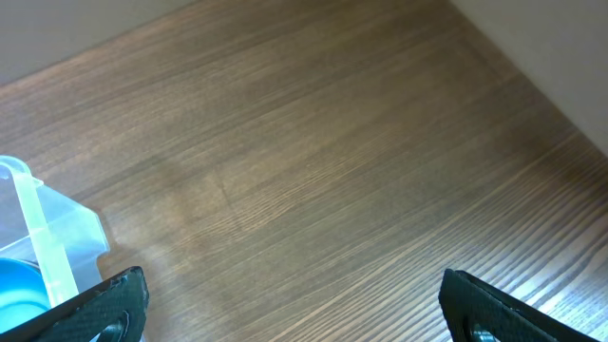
(1) What lateral offset do the fingertips have to make up to be aligned with the blue bowl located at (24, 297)?
Solution: Left: 29.2 centimetres.
(2) To center the gripper on the container located at (53, 240), go left or right?
Solution: Left.
(3) For the hand to aim right at the blue bowl, up or down according to its camera?
Solution: Down.
